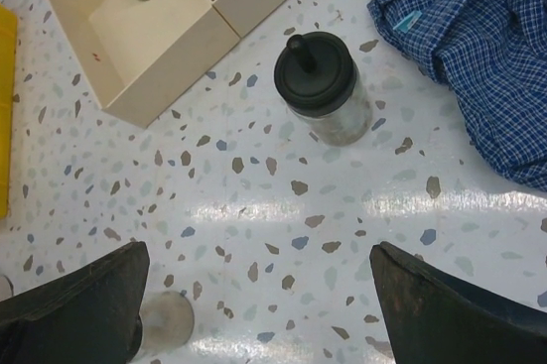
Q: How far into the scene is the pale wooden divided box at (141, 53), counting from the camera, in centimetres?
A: roughly 51.8 cm
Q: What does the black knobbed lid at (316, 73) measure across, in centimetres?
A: roughly 6.2 cm
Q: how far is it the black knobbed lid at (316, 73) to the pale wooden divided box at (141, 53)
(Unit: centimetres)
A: roughly 31.5 cm
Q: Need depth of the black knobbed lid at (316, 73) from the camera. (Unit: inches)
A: roughly 11.7 in
